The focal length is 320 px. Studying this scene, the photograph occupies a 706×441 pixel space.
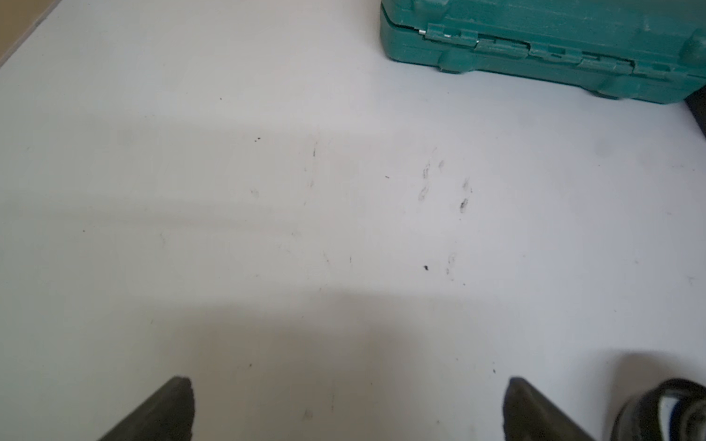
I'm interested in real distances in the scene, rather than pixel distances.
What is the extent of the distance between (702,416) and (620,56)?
21.1 centimetres

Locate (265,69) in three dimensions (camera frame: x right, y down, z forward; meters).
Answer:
(-0.066, -0.106, 0.233)

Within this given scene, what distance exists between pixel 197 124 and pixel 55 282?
0.110 metres

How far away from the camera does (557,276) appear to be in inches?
6.60

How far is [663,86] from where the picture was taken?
0.234m

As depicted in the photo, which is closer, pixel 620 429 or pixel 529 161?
pixel 620 429

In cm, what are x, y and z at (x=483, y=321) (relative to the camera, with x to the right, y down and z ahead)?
(6.3, 4.5, 15.4)

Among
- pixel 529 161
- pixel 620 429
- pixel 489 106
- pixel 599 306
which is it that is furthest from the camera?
pixel 489 106

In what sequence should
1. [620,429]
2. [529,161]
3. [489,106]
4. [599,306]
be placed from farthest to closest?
1. [489,106]
2. [529,161]
3. [599,306]
4. [620,429]

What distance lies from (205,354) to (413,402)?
0.092m

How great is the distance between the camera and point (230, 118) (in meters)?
0.206

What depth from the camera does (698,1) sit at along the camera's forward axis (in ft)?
0.705

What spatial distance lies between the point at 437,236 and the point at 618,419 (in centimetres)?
10.5

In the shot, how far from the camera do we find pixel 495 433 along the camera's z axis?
5.21 inches

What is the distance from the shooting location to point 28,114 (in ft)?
0.650

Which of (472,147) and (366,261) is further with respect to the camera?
(472,147)

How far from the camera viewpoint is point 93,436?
0.401ft

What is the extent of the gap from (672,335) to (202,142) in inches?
10.75

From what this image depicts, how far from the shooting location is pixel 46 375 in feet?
0.428

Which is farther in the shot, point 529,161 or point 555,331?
point 529,161

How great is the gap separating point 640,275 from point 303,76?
239 mm

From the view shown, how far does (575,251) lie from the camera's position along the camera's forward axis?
0.176 m

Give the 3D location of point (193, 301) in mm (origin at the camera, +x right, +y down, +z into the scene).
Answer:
(-76, 36, 149)
